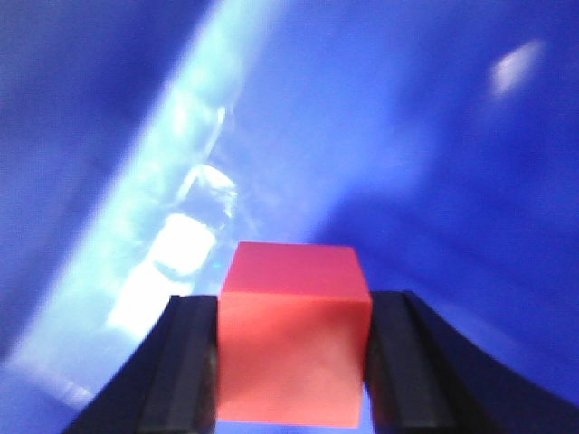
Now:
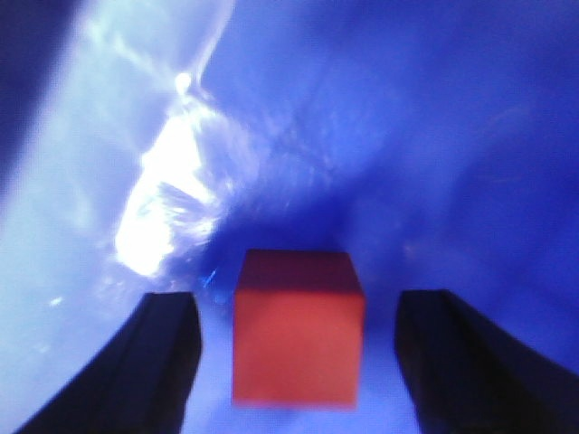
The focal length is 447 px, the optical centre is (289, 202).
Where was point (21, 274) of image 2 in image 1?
[105, 233]
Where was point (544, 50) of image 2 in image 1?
[407, 98]
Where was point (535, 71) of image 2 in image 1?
[404, 109]
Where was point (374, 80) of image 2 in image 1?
[315, 115]
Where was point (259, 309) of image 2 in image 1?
moved
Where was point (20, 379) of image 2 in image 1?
[96, 306]
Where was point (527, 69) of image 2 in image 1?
[399, 108]
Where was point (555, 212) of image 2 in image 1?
[426, 188]
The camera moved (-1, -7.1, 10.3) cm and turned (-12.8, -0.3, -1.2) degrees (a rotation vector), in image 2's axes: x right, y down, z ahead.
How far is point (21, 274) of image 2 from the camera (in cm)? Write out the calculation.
In image 1: (105, 233)
Lens distortion: small
Without the rotation = (105, 233) rotated by (12.8, 0.3, 1.2) degrees = (106, 129)
Shift in y = 129 - 274 = -145 px
Pixels from centre = 129 - 202 = -73 px
Depth = (focal length × move down - pixels from centre × move ahead) / shift = (447 × (-7.1) - (-73) × 10.3) / (-145) = (-3173.7 - (-751.9)) / (-145) = -2421.8 / (-145) = 16.7 cm
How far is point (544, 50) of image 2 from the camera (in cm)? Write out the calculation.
In image 1: (407, 98)
Lens distortion: small
Without the rotation = (407, 98) rotated by (12.8, 0.3, 1.2) degrees = (423, -12)
Shift in x = 423 - 544 = -121 px
Pixels from centre = 423 - 289 = 134 px
Depth = (focal length × move right - pixels from centre × move ahead) / shift = (447 × (-1) - 134 × 10.3) / (-121) = (-447 - 1380.2) / (-121) = -1827.2 / (-121) = 15.1 cm
